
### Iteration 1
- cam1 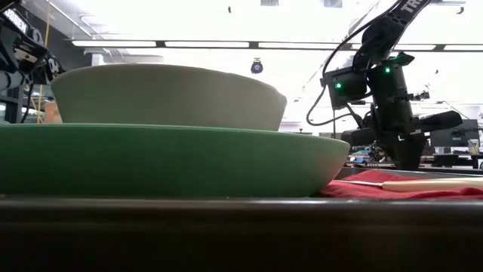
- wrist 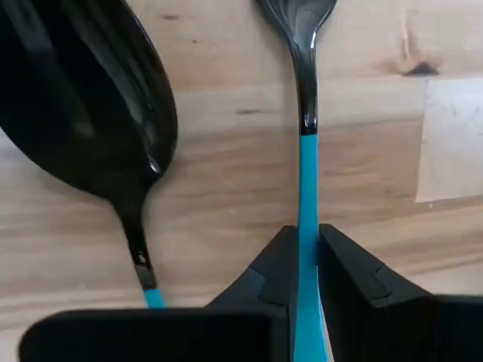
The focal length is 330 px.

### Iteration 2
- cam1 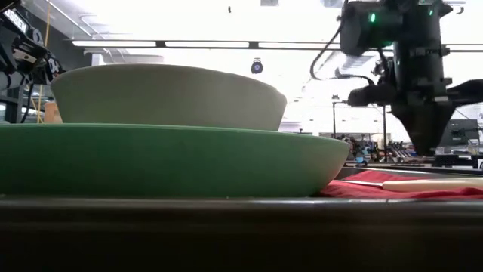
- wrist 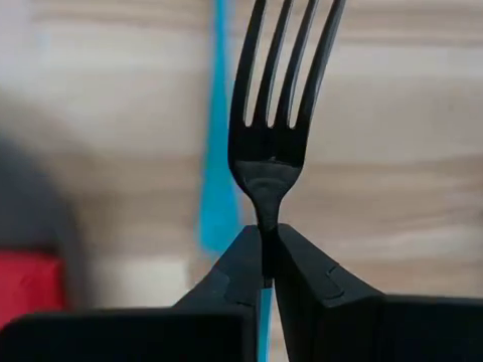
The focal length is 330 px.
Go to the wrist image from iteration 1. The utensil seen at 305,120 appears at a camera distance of 9.8 cm.
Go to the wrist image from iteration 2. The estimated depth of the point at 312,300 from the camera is 6.2 cm.

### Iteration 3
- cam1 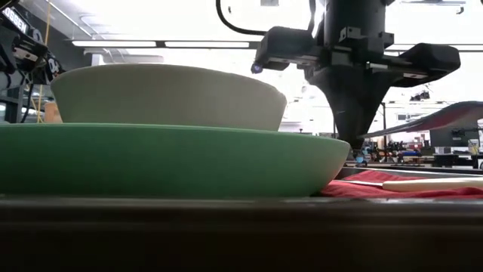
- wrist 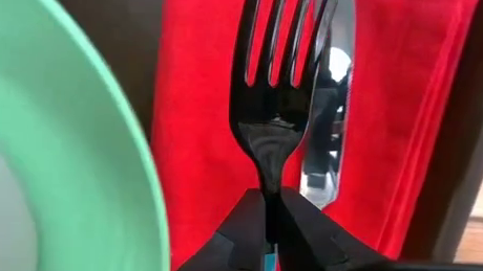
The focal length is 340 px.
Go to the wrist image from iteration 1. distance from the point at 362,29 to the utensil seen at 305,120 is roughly 3.1 cm
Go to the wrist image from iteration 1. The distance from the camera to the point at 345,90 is 9.8 cm.
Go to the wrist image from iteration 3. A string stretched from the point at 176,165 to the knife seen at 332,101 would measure 7.3 cm.
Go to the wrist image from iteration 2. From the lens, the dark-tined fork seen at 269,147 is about 10.3 cm away.
